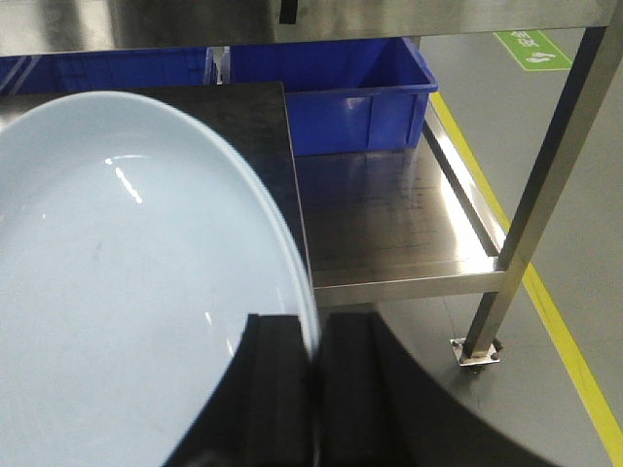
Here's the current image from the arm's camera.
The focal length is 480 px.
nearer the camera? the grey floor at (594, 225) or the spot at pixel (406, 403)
the spot at pixel (406, 403)
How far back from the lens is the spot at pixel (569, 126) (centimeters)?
68.3 centimeters from the camera.
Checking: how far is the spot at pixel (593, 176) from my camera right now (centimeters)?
It's roughly 167.7 centimeters from the lens.
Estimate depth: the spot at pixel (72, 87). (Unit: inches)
Maybe 44.2 inches.
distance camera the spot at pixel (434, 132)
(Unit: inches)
About 47.3 inches.
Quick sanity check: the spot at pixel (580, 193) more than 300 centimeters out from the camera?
no
